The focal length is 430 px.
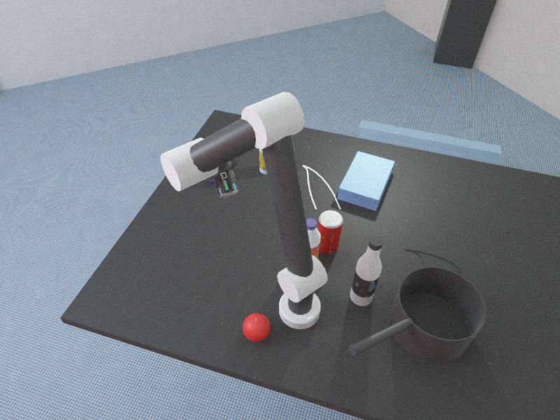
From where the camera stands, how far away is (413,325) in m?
0.979

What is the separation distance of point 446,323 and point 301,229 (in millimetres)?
492

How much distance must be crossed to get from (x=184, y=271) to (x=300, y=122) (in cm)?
60.6

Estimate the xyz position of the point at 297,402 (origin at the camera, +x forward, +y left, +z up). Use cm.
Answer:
(184.1, -7.6, -81.8)

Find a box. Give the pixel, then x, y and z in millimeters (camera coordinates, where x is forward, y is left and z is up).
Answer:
(365,180), at (1400, -277, 94)

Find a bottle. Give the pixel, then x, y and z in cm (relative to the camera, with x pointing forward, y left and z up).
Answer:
[367,274], at (103.9, -20.8, -15.3)

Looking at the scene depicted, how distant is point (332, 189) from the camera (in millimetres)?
1442

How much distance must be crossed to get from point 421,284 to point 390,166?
466 mm

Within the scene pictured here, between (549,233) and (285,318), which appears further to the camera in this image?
(549,233)

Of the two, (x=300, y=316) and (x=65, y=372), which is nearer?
(x=300, y=316)

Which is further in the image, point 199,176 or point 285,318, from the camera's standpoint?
point 285,318

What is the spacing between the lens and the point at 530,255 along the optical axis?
1263mm

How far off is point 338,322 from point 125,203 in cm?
190.7

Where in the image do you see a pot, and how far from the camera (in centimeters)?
[434, 313], 112.2 centimeters

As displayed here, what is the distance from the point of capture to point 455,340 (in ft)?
3.119

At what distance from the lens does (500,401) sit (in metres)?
0.975

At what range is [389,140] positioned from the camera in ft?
8.174

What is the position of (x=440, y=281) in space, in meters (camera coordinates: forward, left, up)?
(1.115, -0.412, -0.182)

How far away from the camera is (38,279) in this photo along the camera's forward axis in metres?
2.249

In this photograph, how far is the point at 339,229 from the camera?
1185mm
